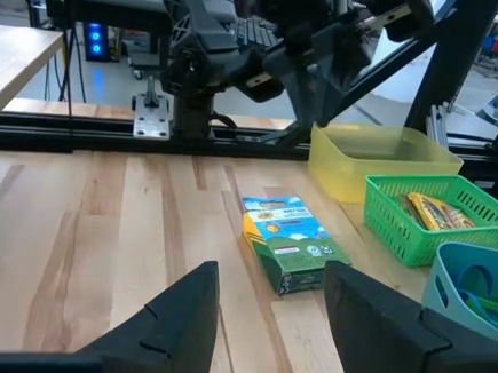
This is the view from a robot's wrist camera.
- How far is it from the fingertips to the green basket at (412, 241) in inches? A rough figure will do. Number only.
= 12
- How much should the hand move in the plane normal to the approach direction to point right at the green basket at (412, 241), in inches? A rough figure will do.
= right 6, down 4
